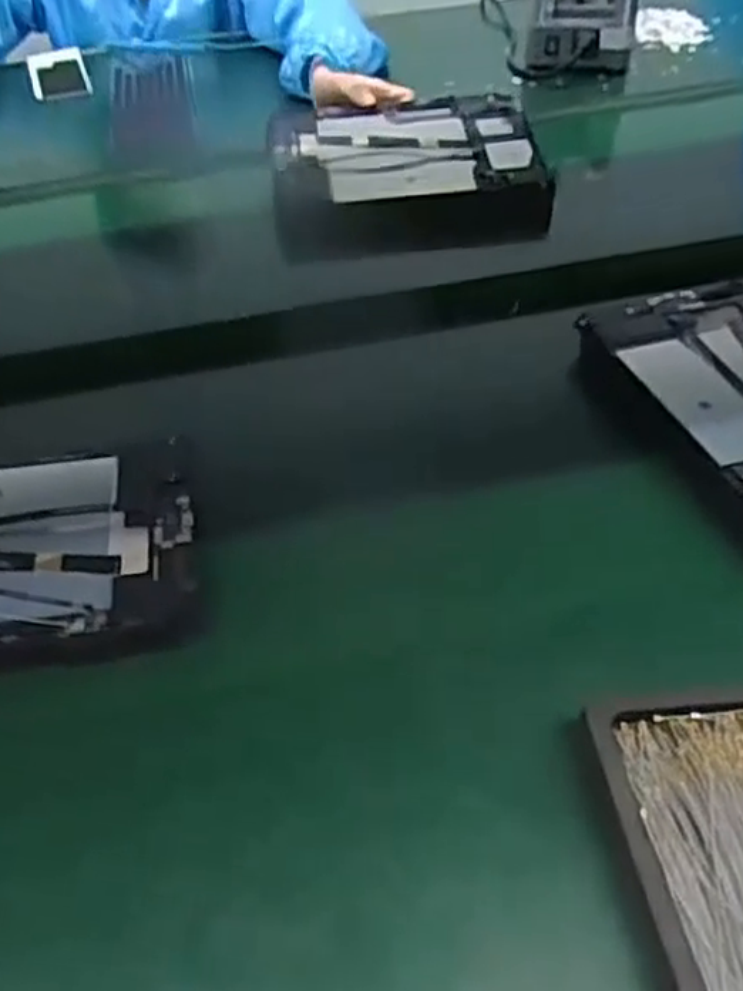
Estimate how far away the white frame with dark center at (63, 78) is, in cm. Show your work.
Edge pixels: (29, 80), (87, 70)
Physical size ~ 7.3 cm
Size in the image = sqrt((87 - 29)**2 + (80 - 70)**2) = 59 px
Focal length ~ 950 px
Depth = focal length * physical size / size in the image = 950 * 7.3 / 59 = 117.5 cm
